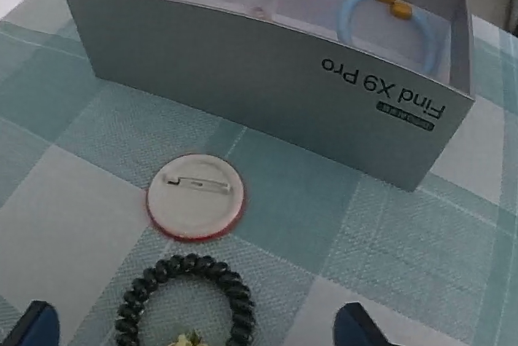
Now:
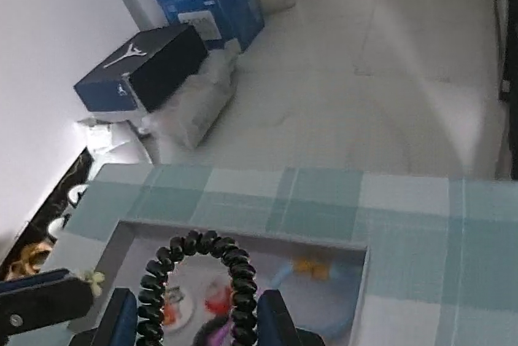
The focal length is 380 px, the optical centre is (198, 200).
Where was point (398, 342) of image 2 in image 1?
[467, 124]
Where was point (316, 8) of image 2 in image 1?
out of view
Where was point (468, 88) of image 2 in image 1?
hidden
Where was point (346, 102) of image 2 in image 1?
hidden
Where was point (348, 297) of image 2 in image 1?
[428, 44]
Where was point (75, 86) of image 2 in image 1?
out of view
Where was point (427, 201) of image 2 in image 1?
[478, 32]
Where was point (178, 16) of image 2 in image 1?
out of view
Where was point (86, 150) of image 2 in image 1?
out of view
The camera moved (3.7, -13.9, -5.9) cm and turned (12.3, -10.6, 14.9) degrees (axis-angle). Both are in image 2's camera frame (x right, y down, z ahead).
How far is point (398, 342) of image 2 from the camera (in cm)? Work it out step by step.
Same point in image 1: (467, 124)
Lens distortion: too large to triangulate
Depth by eye ~ 20.6 cm
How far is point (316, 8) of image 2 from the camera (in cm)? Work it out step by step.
Same point in image 1: out of view, so can't triangulate
Depth by eye ~ 136.6 cm
